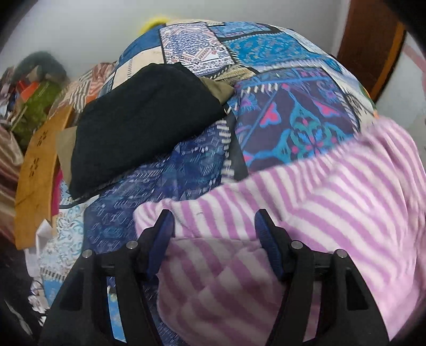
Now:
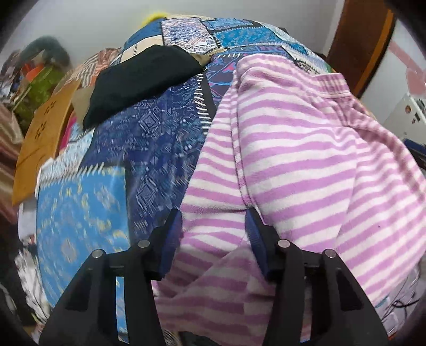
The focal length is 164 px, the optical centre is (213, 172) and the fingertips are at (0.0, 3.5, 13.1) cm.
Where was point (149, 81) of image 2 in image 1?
[144, 139]
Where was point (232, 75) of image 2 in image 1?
[277, 134]
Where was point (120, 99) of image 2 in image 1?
[106, 169]
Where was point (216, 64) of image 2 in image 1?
[248, 110]
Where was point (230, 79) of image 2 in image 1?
[274, 142]
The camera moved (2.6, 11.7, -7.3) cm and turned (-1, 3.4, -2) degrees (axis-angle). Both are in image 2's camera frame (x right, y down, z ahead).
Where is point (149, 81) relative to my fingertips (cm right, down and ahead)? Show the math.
Match in image 1: (144, 139)
Lens distortion: too large to triangulate
Estimated depth ≈ 24.7 cm
Right of the camera ≈ -11.6 cm
Down from the camera ≈ -16.4 cm
Offset = (right, down, depth) - fingertips = (-11.6, -16.4, 24.7) - (0.0, 3.5, 13.1) = (-11.6, -19.9, 11.6) cm
Would closing now pinch that exact spot? no
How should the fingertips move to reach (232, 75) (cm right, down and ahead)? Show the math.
Match in image 1: (277, 134)
Lens distortion: too large to triangulate
Estimated depth ≈ 23.5 cm
Right of the camera ≈ 3.1 cm
Down from the camera ≈ -15.9 cm
Offset = (right, down, depth) - fingertips = (3.1, -15.9, 23.5) - (0.0, 3.5, 13.1) = (3.1, -19.4, 10.4) cm
Would closing now pinch that exact spot? no
